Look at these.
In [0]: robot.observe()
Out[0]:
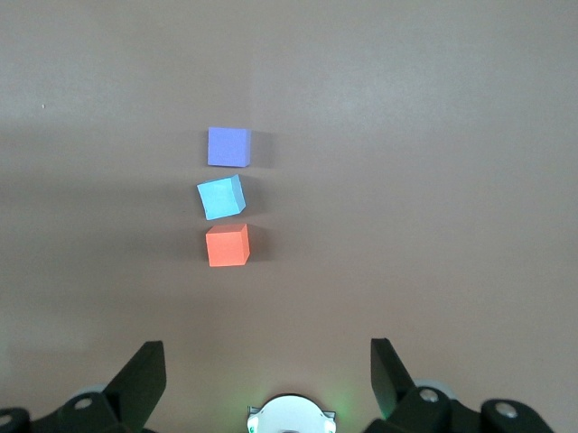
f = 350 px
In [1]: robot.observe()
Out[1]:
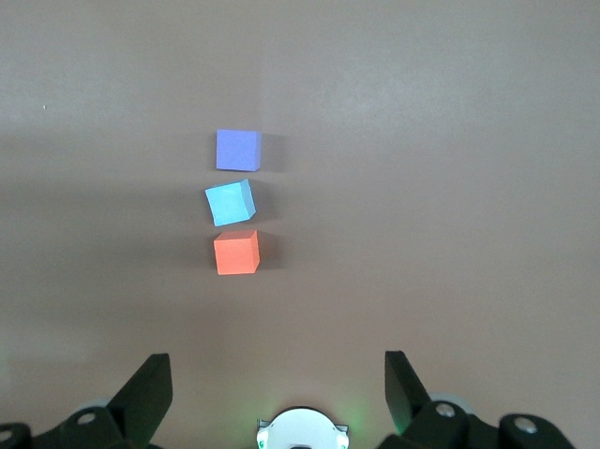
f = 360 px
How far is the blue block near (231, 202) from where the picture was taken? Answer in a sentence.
In camera coordinates, the blue block near (231, 202) has a depth of 57 cm.

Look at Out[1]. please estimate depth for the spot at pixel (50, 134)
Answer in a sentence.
In camera coordinates, the spot at pixel (50, 134) has a depth of 62 cm.

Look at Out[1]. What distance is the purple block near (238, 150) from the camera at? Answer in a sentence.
The depth of the purple block near (238, 150) is 55 cm.

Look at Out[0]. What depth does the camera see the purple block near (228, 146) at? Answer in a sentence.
The depth of the purple block near (228, 146) is 55 cm.

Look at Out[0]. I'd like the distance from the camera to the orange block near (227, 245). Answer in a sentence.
The orange block near (227, 245) lies at roughly 60 cm from the camera.

